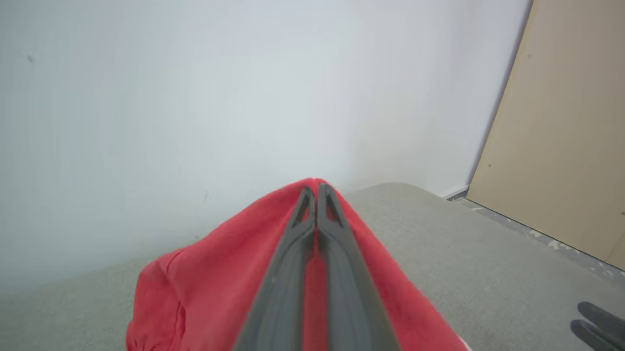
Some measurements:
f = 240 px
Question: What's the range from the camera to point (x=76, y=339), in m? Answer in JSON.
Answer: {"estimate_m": 0.194}

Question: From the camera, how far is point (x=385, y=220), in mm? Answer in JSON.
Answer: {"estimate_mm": 434}

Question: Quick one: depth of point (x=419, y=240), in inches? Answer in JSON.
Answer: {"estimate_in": 15.3}

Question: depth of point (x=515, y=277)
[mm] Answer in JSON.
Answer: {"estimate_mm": 339}

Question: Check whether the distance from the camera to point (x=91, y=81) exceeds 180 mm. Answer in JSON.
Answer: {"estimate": true}

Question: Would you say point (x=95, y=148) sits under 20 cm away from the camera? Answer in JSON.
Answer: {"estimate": false}

